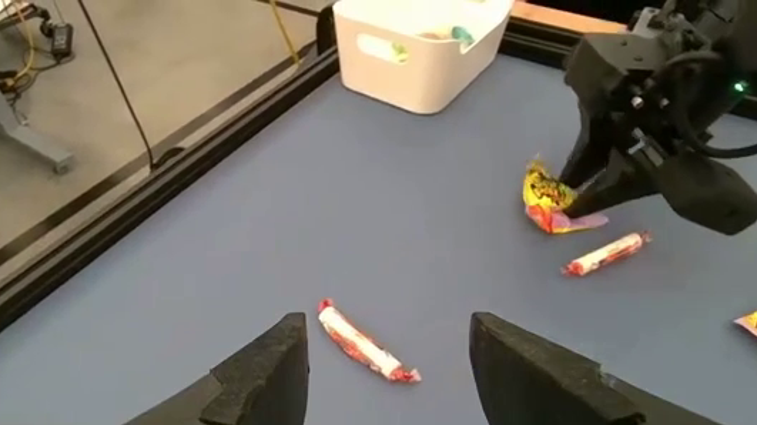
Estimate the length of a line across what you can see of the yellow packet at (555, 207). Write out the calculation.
Actual size ≈ 6.3 cm
Edge pixels: (523, 179), (582, 230)
Apparent size = √((582 - 523)² + (230 - 179)²) = 78 px
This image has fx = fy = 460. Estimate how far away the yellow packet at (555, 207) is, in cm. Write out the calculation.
Depth = focal length · actual size / apparent size = 460 · 6.3 / 78 = 37.2 cm
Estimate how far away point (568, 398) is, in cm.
6.7
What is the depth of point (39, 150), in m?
1.78
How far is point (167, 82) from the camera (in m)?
2.24
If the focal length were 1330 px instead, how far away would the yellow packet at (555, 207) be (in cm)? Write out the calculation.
Depth = focal length · actual size / apparent size = 1330 · 6.3 / 78 = 107.4 cm
